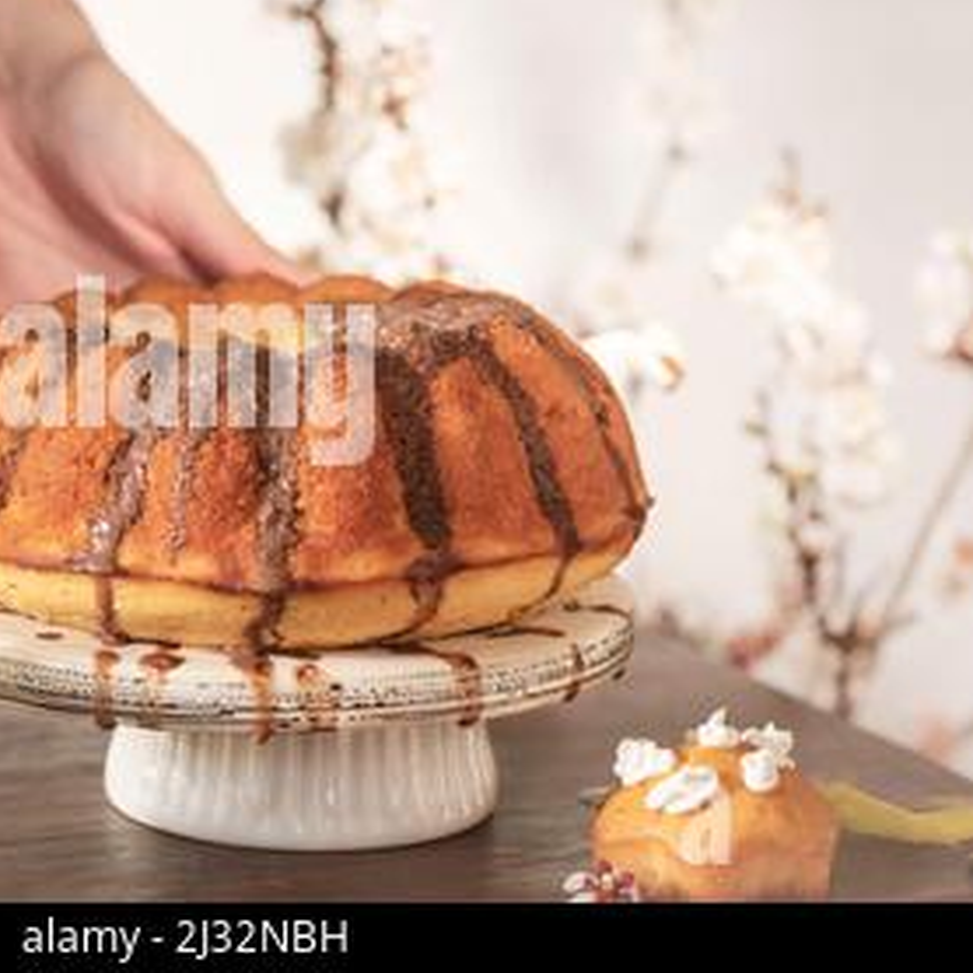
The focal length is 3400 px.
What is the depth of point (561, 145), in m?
1.327
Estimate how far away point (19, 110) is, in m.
1.296
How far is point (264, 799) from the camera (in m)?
1.105
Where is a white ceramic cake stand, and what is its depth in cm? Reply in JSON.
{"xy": [285, 715], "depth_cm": 104.5}
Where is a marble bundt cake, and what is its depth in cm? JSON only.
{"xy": [260, 502], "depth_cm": 105.4}
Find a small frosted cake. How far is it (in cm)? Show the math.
Position in the image: (715, 820)
Edge pixels: (600, 810), (834, 831)
Apparent size = sqrt((834 - 600)**2 + (831 - 810)**2) = 235 px
Real size ~ 7.2 cm
Distance = focal length * real size / apparent size = 3400 * 7.2 / 235 = 104.2 cm
